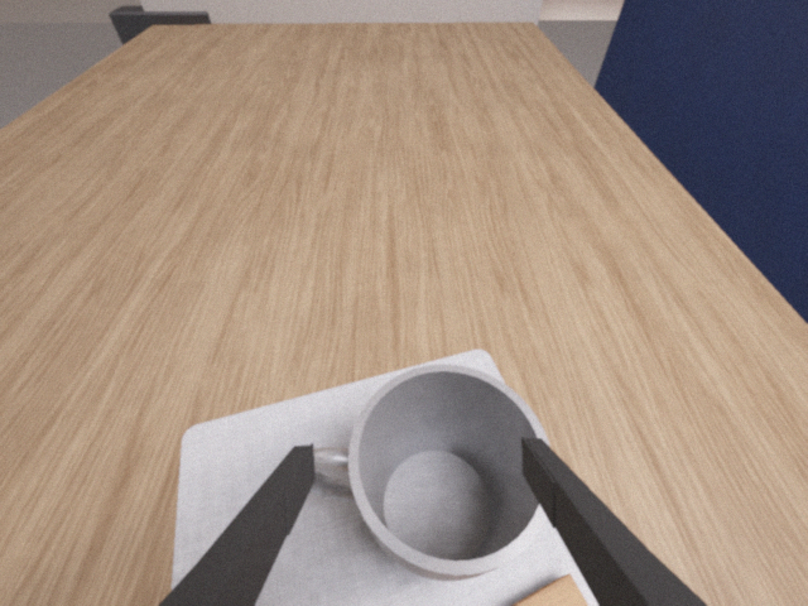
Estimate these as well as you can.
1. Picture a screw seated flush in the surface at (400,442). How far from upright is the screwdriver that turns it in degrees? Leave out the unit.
83
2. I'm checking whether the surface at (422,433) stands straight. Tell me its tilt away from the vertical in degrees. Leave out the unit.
7
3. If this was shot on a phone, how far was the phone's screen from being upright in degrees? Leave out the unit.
49
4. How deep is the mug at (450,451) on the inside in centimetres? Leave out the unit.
8.5
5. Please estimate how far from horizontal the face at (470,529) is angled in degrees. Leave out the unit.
0
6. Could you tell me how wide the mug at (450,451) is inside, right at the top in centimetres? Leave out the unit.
7.7
